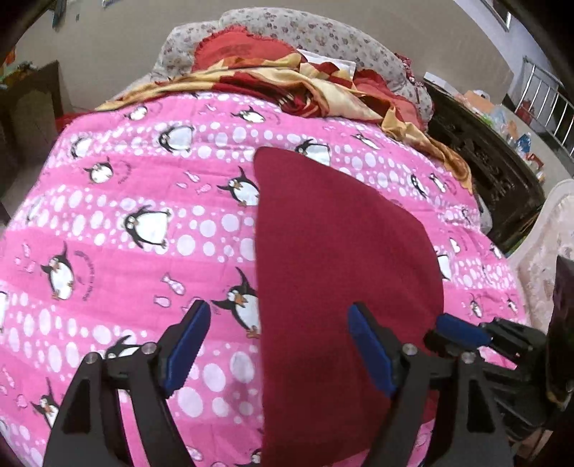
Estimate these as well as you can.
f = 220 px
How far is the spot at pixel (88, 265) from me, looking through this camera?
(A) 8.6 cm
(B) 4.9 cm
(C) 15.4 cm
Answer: C
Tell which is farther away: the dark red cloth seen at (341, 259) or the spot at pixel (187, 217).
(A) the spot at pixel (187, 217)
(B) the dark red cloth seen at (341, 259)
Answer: A
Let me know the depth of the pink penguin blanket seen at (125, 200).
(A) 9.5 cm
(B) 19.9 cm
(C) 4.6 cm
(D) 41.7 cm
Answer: B
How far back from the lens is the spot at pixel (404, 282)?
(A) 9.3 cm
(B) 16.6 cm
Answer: B
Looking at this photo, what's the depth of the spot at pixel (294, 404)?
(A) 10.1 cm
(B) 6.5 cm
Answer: A
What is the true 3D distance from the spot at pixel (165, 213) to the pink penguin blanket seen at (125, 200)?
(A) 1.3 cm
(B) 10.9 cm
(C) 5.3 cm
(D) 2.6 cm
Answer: C
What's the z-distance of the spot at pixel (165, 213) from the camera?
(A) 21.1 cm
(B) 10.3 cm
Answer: A
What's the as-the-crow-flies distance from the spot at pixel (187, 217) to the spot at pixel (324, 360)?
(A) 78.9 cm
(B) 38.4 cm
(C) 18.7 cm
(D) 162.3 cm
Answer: C
